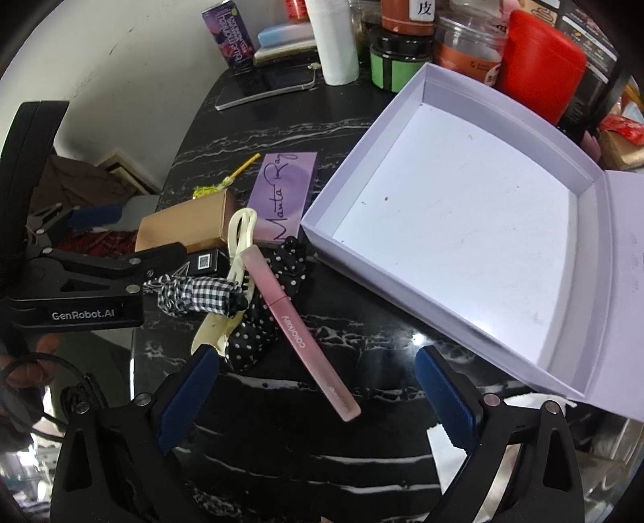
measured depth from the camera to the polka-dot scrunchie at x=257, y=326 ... 16 cm
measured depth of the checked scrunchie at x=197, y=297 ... 15 cm
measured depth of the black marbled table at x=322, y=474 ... 14 cm
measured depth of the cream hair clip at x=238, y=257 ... 17 cm
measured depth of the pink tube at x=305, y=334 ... 15 cm
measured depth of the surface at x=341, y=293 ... 17 cm
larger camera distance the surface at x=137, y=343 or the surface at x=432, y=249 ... The surface at x=137, y=343
